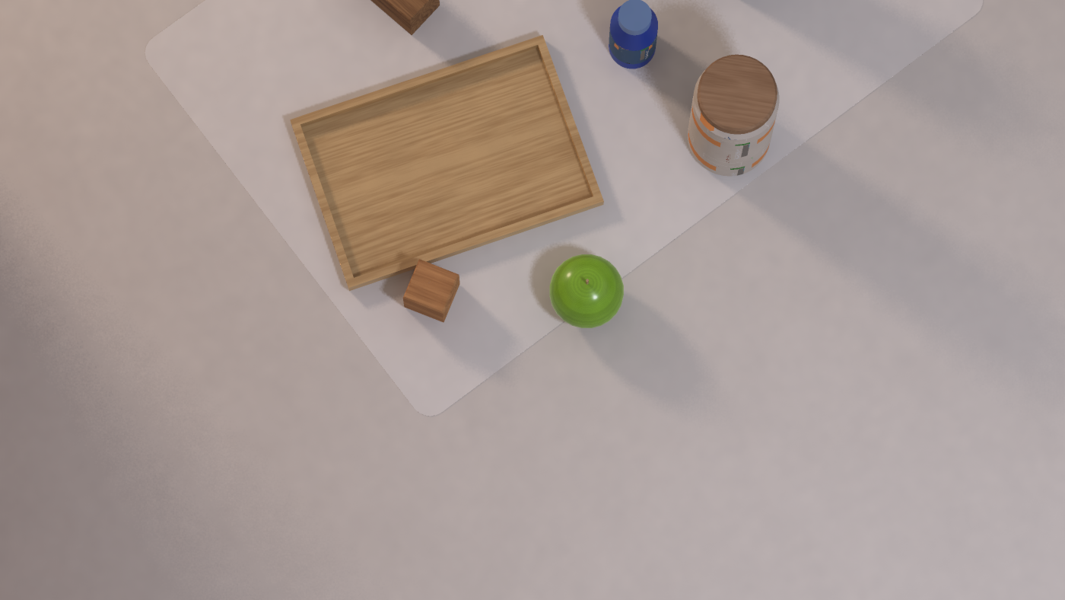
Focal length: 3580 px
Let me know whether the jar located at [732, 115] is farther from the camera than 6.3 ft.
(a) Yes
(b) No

a

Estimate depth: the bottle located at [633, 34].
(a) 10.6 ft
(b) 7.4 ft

a

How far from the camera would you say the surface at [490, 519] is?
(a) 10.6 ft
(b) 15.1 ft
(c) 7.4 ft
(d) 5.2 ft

a

